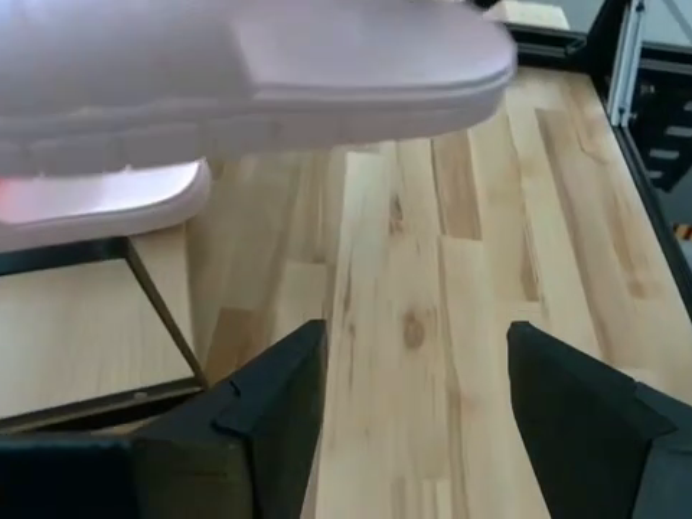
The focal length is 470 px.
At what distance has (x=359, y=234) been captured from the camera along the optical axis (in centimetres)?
42.8

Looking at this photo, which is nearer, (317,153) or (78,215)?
(78,215)

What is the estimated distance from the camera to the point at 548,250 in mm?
429

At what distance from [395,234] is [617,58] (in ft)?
1.299

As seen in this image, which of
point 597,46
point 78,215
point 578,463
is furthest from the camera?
point 597,46

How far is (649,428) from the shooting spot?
5.7 centimetres

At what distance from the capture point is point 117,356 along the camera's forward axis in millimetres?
306

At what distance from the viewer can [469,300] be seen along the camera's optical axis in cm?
39.1

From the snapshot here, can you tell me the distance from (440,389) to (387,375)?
0.041m

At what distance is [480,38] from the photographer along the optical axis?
21.0cm

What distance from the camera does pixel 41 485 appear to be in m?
0.037

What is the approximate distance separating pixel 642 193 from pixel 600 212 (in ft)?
0.215

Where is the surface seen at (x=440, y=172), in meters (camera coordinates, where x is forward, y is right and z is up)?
(0.482, 0.099, 0.091)

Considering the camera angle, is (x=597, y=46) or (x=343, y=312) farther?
(x=597, y=46)

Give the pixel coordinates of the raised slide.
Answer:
(208,72)

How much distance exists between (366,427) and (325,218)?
0.193 m

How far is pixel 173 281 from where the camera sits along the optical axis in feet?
1.112

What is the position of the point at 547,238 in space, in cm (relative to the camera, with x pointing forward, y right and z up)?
(43.6, 19.4, 2.0)
